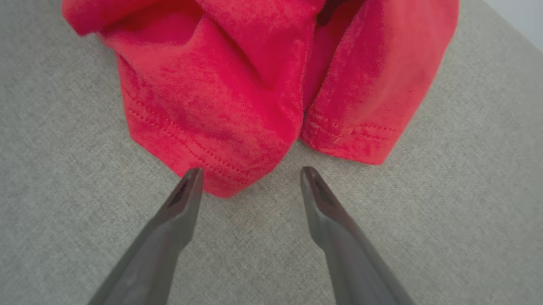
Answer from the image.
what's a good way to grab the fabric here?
pinch a hemmed edge and lift gently
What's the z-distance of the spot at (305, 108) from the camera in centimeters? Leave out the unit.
11.7
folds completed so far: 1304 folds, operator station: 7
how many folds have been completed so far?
1304 folds
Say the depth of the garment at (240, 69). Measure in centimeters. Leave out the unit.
9.2
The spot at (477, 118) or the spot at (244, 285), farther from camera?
spot at (477, 118)
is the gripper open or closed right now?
the gripper is open, with a clear gap between its two fingers.
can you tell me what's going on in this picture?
a crumpled piece of red fabric with stitched hems is lying on a plain grey surface. two dark gripper fingers reach in from the bottom, with the fabric just ahead of them.
